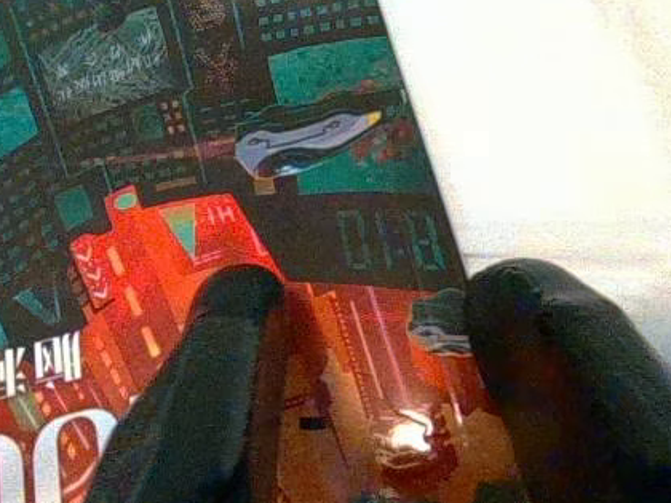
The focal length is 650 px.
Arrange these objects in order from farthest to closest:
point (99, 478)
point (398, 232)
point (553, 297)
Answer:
point (398, 232), point (553, 297), point (99, 478)

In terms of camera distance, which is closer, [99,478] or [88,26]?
[99,478]

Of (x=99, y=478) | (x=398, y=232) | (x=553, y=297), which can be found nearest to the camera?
(x=99, y=478)

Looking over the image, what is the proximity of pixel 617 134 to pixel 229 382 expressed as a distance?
8.5cm

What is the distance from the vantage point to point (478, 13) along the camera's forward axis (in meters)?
0.130

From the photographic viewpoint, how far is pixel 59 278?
0.406ft

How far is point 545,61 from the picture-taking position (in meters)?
0.123

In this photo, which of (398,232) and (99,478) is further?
(398,232)

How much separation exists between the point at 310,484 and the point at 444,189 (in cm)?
5.4

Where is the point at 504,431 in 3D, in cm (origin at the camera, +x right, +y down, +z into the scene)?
(2.6, 2.8, 10.1)

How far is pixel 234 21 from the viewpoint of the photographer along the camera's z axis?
0.128 m

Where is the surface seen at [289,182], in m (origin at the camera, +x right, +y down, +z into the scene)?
(-0.008, -0.012, 0.116)

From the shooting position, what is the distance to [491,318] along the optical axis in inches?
3.88

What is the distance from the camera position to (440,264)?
0.107 meters

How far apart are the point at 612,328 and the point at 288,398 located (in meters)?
0.054

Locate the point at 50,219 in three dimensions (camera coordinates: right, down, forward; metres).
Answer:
(-0.056, -0.006, 0.128)

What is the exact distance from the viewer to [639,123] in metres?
0.115

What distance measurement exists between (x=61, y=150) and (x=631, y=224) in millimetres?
109

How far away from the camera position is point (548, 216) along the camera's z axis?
111 millimetres

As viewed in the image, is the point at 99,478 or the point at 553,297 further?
the point at 553,297

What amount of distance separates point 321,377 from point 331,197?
3.1cm

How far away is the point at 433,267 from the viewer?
0.107 metres

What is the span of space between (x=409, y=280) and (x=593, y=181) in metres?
0.037
